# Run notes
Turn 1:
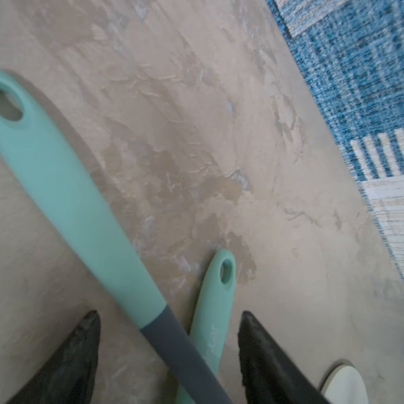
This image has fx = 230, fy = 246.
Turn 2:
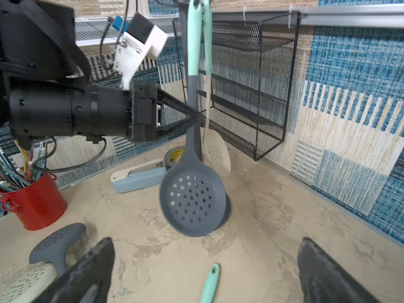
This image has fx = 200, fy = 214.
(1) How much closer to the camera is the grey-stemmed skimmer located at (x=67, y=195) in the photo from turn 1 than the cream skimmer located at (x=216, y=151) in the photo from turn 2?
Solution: 12.6 inches
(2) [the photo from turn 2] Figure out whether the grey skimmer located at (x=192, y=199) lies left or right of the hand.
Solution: Left
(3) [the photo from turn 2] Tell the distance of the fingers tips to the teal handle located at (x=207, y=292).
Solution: 12.3 inches
